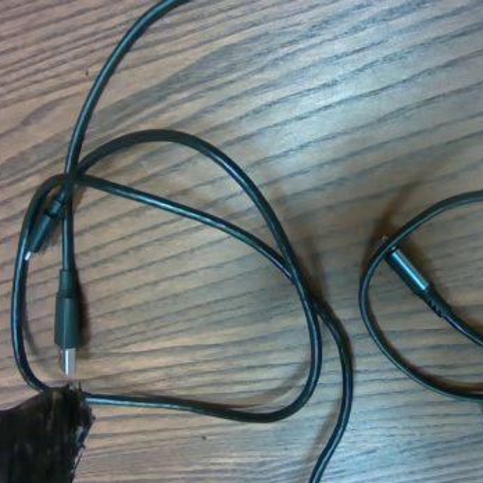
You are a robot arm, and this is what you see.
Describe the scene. Black cables lie loosely looped on a brown wood-grain surface. Their connectors have dark housings, and one on the left shows a silver metal tip. A dark object pokes in at the lower left corner.
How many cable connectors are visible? Three connectors
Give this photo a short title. Black cables on a wooden table
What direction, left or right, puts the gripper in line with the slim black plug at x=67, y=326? To reach the slim black plug at x=67, y=326, the hand has to go left.
